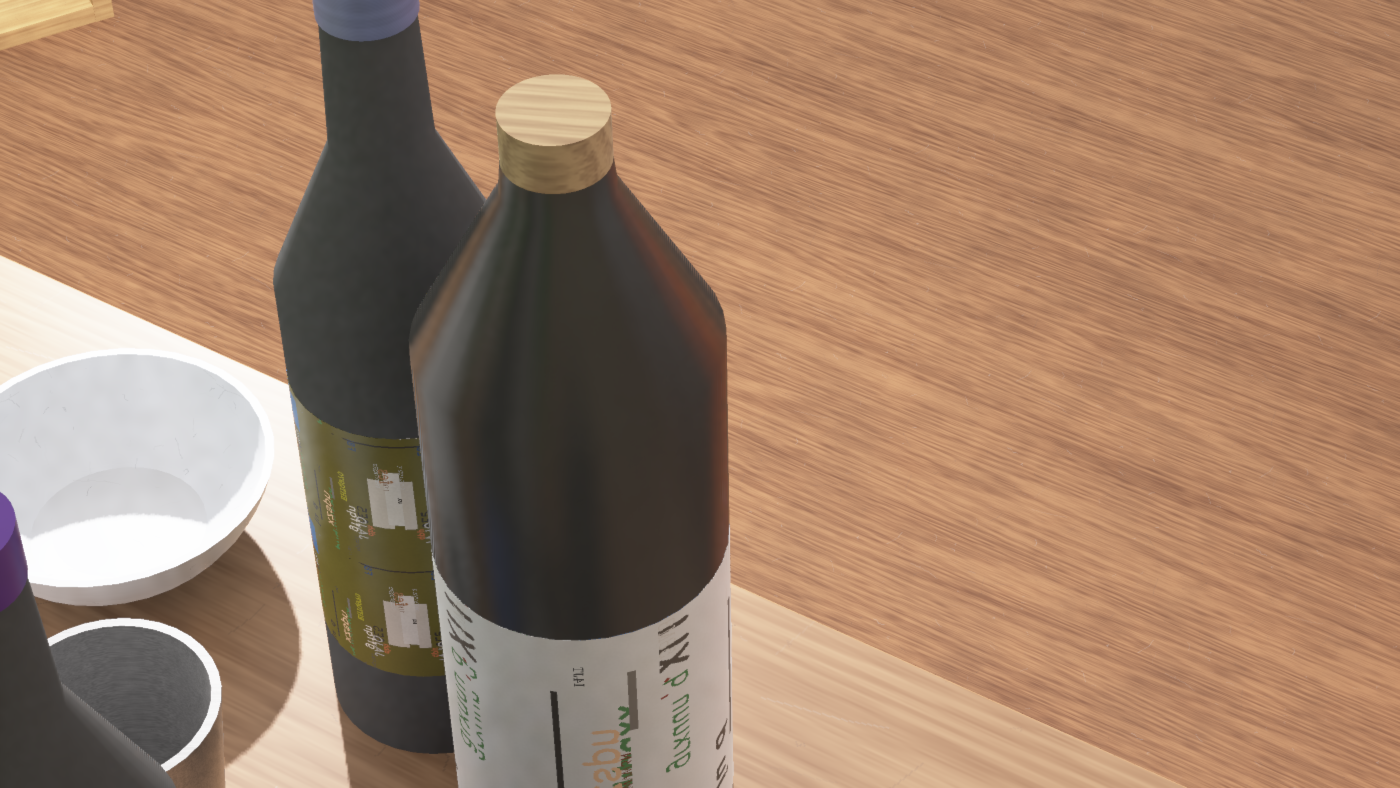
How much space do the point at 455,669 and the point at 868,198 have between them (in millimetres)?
1669

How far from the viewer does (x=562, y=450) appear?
795 millimetres

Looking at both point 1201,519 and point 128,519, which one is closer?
point 128,519

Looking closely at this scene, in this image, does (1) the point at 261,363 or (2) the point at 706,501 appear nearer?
(2) the point at 706,501

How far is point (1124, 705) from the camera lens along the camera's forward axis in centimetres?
211.4

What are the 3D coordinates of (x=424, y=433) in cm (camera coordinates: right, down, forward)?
(-7.6, 1.1, 82.7)

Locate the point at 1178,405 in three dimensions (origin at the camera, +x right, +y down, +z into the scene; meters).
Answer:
(0.375, 0.009, 2.335)

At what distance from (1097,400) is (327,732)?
4.565 feet

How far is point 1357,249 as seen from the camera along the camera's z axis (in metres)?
2.467

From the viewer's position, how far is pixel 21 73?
8.767 ft

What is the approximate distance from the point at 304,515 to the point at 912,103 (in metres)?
1.582

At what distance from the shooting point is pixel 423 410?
819mm

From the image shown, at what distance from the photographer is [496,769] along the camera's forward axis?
35.46 inches

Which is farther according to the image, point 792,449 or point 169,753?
point 792,449

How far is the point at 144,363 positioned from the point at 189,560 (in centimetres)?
10.8

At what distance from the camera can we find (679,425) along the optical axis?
80.6cm

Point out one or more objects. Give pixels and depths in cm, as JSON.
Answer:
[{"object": "bowl", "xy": [129, 471], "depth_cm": 111.4}]

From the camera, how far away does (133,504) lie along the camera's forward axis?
3.614 ft
